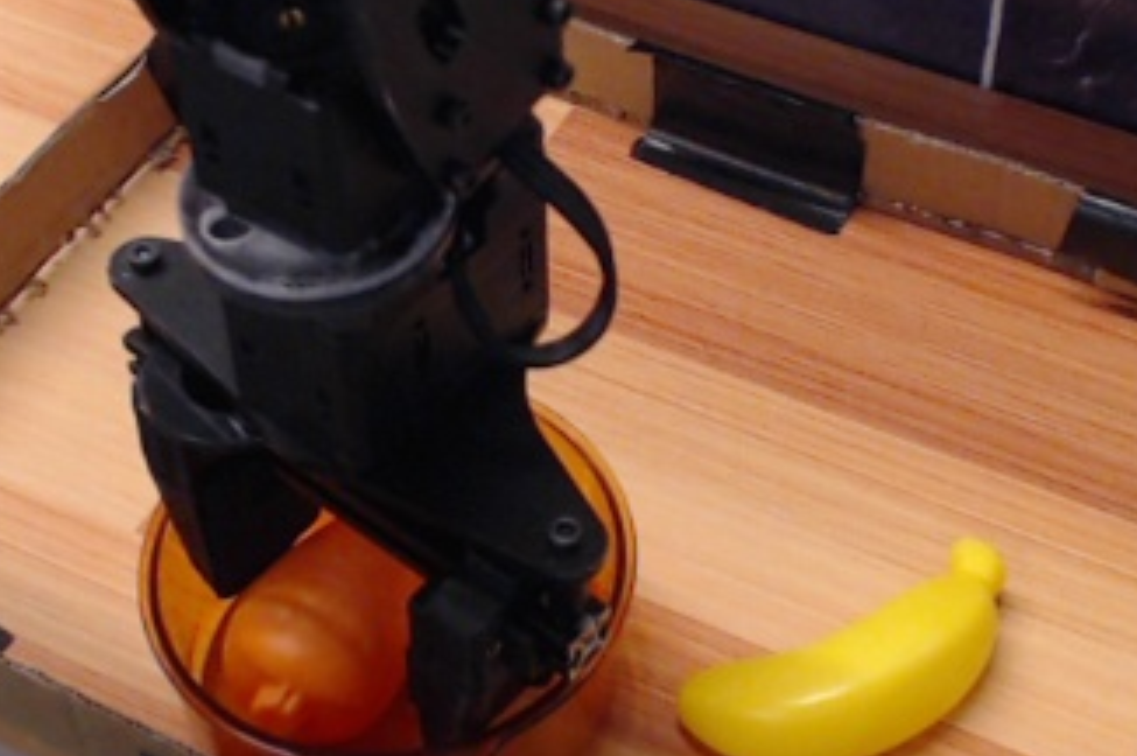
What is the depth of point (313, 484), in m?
0.352
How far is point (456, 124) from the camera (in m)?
0.283
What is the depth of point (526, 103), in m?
0.297
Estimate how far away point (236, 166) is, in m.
0.289
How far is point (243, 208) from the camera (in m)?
0.295
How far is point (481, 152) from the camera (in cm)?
29.2
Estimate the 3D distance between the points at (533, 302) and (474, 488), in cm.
3.4
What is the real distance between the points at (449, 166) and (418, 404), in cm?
5.3
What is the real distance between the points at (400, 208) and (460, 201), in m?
0.013
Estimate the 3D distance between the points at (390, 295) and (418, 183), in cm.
1.9
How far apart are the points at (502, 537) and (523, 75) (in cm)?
7.1
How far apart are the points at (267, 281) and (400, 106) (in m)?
0.038
